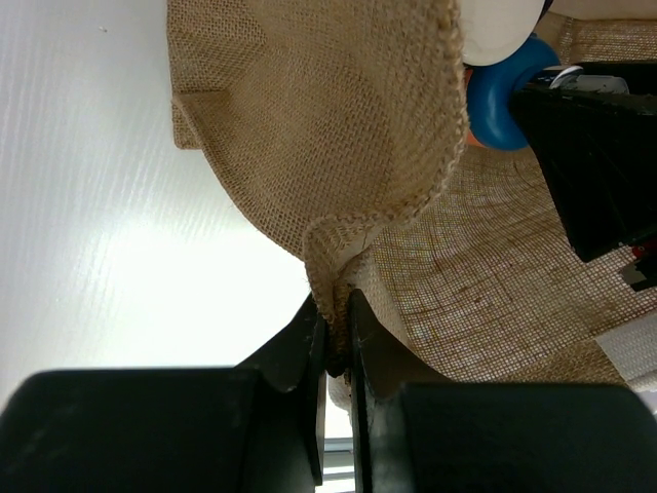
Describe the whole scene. A dark gripper is pinching the edge of a coarse brown woven fabric item that looks like a bag. Several objects, including a rounded blue one, a white one and a black one, sit against the fabric on the right. A shiny pale surface fills the left side.
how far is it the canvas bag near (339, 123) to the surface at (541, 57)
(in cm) 11.2
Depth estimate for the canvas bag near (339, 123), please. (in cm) 14.6
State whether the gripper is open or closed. The gripper is closed on a piece of the brown woven fabric.
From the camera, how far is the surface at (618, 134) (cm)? 14.5
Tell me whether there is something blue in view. Yes, there is.
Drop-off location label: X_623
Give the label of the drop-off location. The drop-off location label is X_623.
